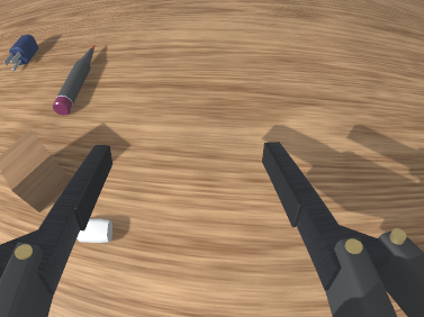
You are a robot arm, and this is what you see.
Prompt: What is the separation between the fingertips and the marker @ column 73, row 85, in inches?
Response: Approx. 6.4 in

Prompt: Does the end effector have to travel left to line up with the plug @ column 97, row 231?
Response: Yep

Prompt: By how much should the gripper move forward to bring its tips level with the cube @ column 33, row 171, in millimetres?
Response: Approx. 30 mm

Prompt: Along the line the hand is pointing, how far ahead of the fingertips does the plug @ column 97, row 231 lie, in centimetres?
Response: Approx. 1.4 cm

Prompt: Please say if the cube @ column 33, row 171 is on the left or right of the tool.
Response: Left

